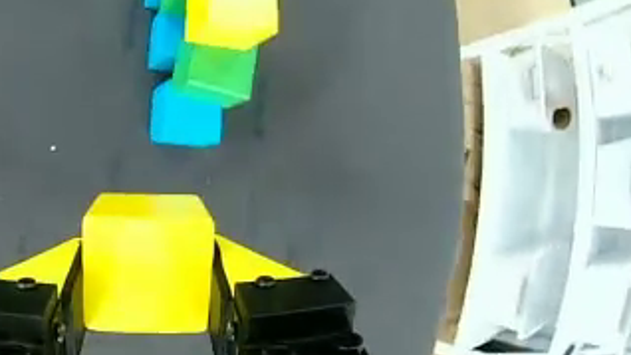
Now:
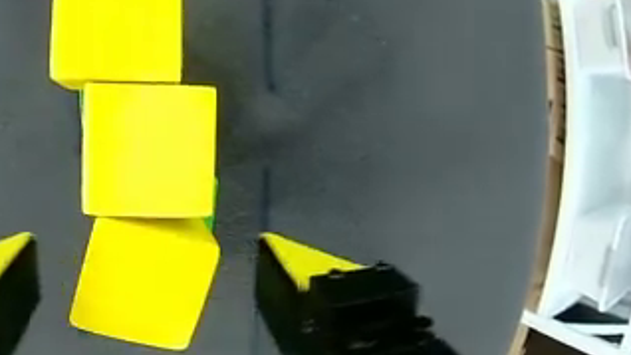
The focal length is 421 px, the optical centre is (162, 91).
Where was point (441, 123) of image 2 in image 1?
[382, 75]
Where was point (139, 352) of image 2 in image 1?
hidden
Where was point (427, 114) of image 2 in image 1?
[372, 66]
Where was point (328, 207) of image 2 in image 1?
[304, 117]
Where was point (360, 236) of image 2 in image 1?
[327, 146]
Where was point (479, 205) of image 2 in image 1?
[413, 143]
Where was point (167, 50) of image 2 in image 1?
out of view
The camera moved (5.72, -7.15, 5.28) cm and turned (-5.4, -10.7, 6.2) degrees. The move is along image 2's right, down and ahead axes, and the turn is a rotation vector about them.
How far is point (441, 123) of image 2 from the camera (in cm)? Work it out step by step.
Match in image 1: (382, 75)
Lens distortion: too large to triangulate
Depth ≈ 18.0 cm
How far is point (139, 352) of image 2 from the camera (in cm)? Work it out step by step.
Match in image 1: hidden, so can't triangulate
Depth ≈ 17.0 cm
